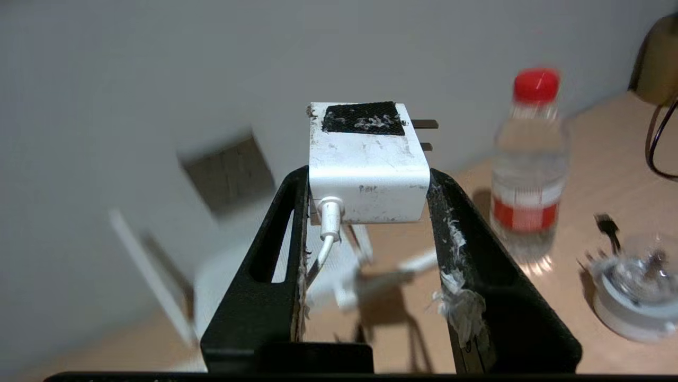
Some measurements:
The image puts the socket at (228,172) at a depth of 39.5 centimeters.
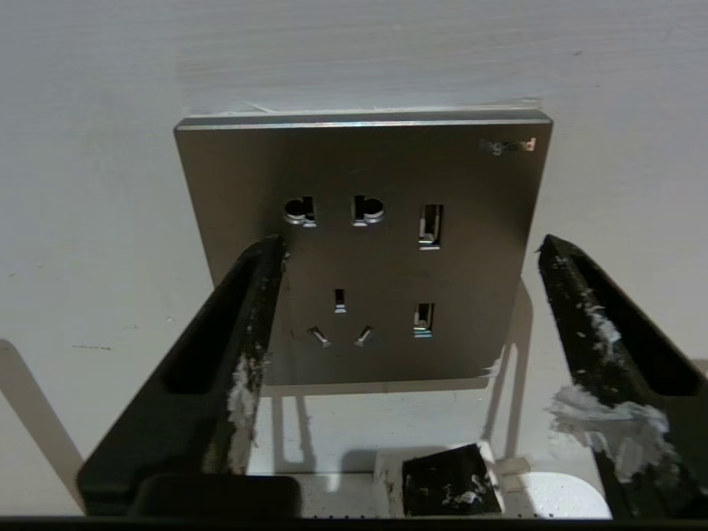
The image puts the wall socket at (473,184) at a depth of 11.7 centimeters.
